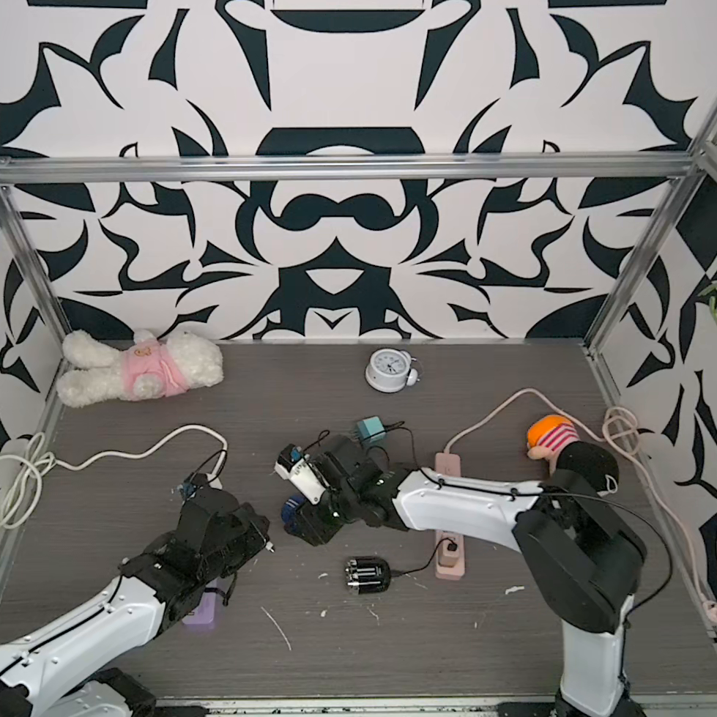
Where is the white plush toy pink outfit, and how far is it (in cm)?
(95, 373), 103.3 cm
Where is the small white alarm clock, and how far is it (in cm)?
(387, 369), 112.6 cm
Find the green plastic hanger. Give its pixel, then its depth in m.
(714, 305), 0.888 m
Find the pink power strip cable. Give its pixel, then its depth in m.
(620, 426), 1.133 m
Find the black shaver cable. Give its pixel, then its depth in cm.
(452, 545), 84.3 cm
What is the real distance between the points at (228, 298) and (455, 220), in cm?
48.0
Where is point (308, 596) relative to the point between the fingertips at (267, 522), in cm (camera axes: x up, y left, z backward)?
-11.7, -6.4, -0.5
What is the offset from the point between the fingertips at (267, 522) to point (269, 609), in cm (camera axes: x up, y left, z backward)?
-13.4, -0.4, 0.5
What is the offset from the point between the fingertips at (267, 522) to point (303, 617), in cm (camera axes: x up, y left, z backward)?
-14.5, -5.6, 0.9
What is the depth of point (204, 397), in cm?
111.9
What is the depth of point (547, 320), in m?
1.221
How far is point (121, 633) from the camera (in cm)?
54.2
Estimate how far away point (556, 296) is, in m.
1.176
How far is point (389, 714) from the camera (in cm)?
77.4
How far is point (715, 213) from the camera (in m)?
0.880
